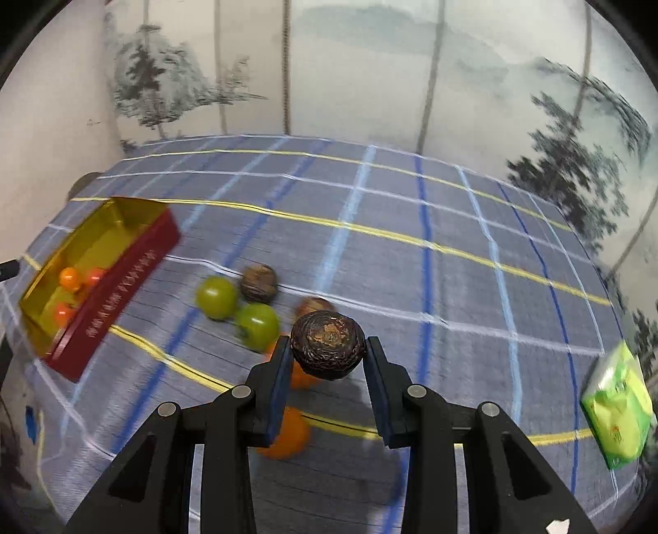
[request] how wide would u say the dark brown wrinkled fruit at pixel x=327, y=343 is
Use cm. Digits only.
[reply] 3.4
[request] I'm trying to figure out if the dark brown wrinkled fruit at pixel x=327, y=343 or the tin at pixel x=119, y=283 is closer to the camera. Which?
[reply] dark brown wrinkled fruit
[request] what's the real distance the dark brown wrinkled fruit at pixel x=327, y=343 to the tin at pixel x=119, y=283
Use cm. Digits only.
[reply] 23.4
